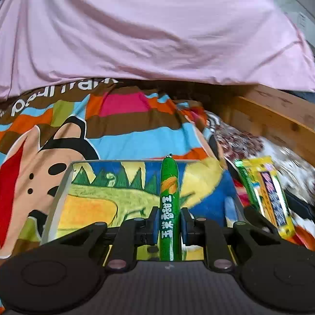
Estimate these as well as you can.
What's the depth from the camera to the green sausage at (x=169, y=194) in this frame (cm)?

About 13.4 centimeters.

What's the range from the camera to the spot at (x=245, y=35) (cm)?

About 47.6 centimeters.

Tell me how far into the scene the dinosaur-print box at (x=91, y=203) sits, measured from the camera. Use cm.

About 33.6 centimeters.

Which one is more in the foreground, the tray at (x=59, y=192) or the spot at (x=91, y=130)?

The tray at (x=59, y=192).

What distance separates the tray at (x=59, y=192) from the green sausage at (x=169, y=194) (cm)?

About 28.3 centimeters.

